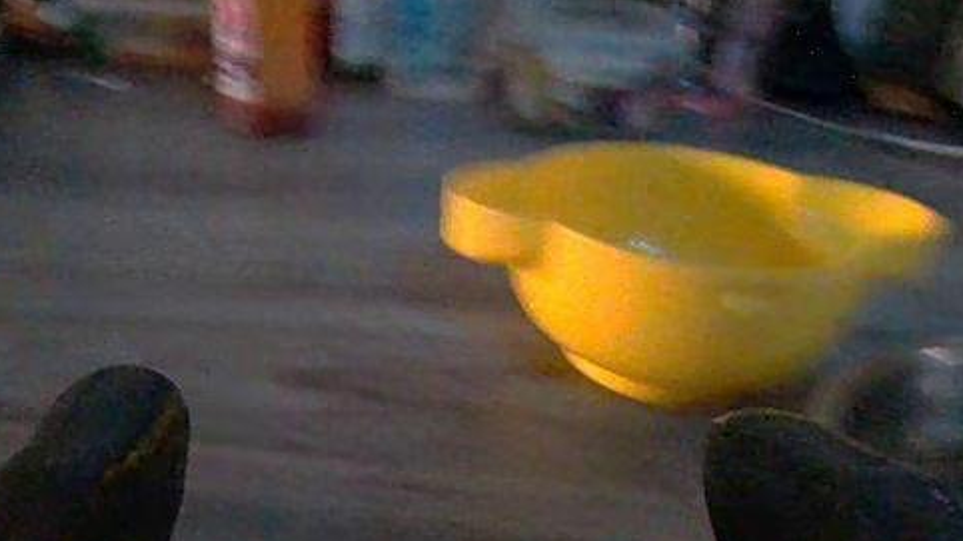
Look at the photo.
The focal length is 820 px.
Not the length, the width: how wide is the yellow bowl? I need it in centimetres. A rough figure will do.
Around 11 cm

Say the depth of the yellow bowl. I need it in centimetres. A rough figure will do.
Around 20 cm

